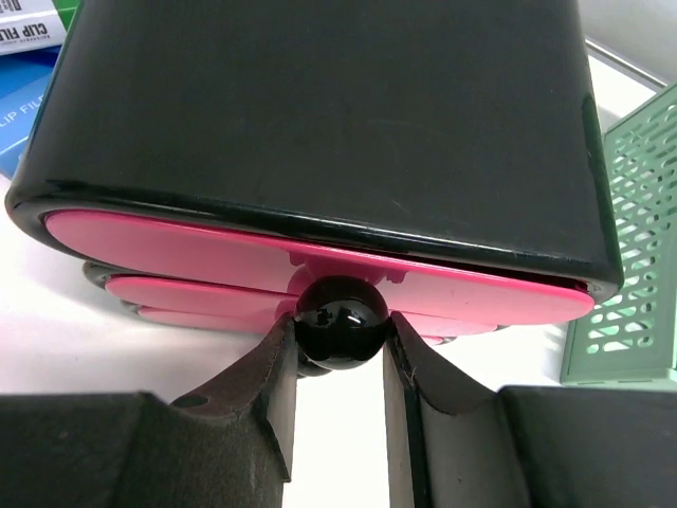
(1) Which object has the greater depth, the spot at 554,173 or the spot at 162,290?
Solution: spot at 162,290
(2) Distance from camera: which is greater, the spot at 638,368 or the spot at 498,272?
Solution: spot at 638,368
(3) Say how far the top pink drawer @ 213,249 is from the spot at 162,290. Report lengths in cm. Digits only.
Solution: 6.4
